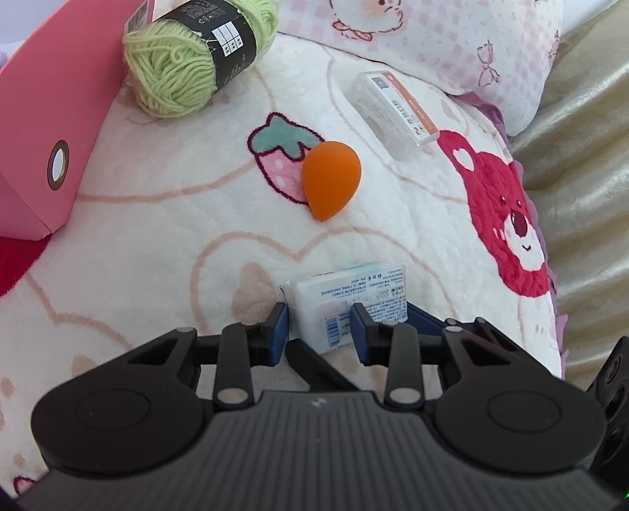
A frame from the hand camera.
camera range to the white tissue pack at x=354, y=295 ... 15.8 centimeters
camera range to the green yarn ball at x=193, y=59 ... 13.4 centimeters
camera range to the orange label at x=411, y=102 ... 25.7 centimeters
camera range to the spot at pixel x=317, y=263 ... 18.4 centimeters
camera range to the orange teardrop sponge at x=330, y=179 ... 18.4 centimeters
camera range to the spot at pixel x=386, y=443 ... 4.7 centimeters
